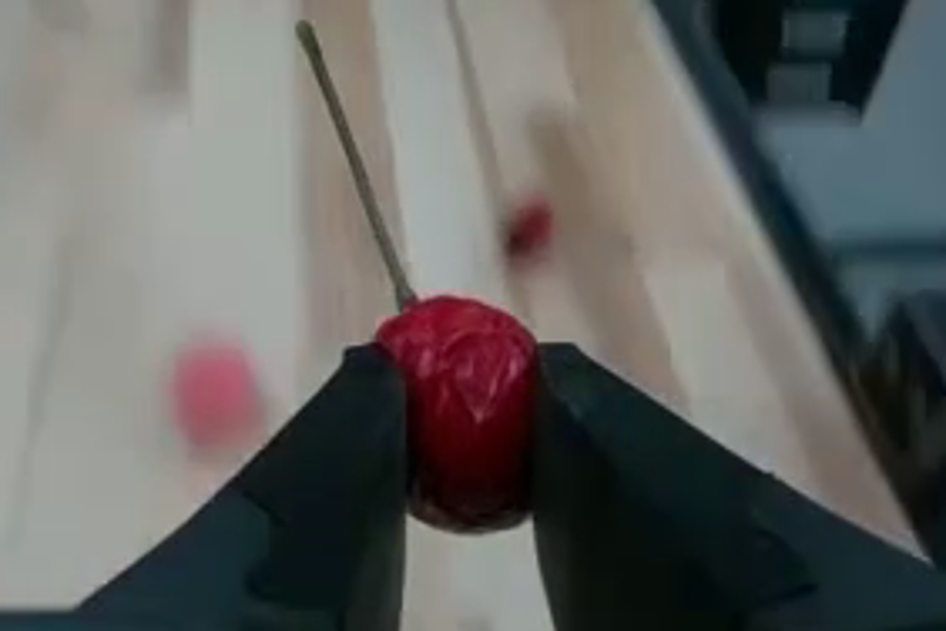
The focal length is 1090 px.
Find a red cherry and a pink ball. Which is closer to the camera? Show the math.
Red cherry: pixel (457, 347), depth: about 10.1 cm
Pink ball: pixel (209, 374), depth: about 36.8 cm
Comparison: 10.1 < 36.8
Answer: red cherry
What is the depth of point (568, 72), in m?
0.513
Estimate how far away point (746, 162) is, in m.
0.463
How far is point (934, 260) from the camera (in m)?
1.654
